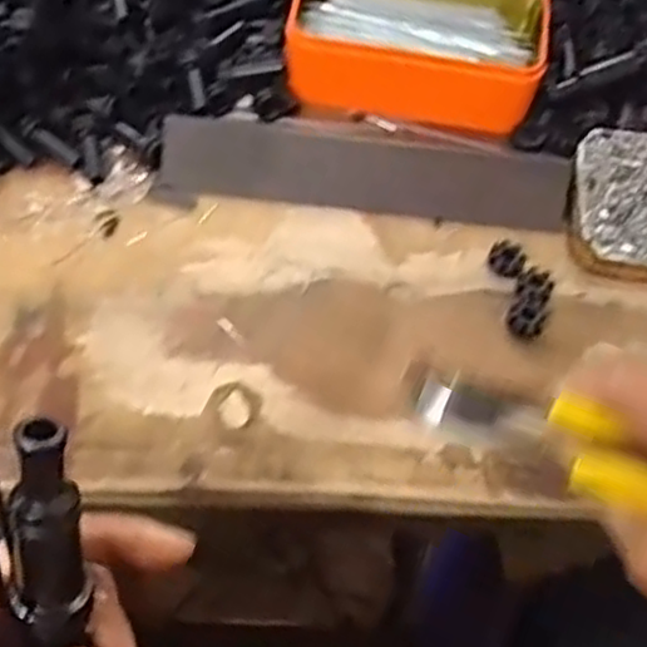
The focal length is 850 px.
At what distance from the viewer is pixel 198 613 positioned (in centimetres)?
101.7

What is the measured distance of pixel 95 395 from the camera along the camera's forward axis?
0.401 meters

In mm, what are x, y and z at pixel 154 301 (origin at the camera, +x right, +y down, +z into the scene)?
(-85, -11, 429)

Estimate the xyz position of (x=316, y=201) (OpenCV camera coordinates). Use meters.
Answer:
(-0.004, -0.068, 0.471)

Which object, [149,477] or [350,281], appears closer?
[149,477]

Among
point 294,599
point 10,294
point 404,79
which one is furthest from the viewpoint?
point 294,599

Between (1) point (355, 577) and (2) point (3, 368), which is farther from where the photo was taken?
(1) point (355, 577)

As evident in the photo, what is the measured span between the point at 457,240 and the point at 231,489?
0.179 metres

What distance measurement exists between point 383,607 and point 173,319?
0.711 meters

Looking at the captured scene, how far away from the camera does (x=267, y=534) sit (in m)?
1.046

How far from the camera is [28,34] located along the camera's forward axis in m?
0.452

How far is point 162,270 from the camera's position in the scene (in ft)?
1.433

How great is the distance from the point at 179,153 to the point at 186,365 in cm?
12.1

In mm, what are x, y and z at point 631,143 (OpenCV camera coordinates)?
(170, -99, 468)

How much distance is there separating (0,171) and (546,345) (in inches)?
11.90

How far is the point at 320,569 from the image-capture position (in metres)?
1.039

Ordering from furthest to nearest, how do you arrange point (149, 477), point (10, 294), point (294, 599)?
point (294, 599)
point (10, 294)
point (149, 477)

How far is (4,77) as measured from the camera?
1.476 ft

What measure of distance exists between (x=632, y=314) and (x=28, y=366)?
30.4 centimetres

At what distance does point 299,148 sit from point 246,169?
31 millimetres

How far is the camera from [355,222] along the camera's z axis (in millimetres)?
457

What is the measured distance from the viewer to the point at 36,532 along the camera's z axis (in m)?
0.229
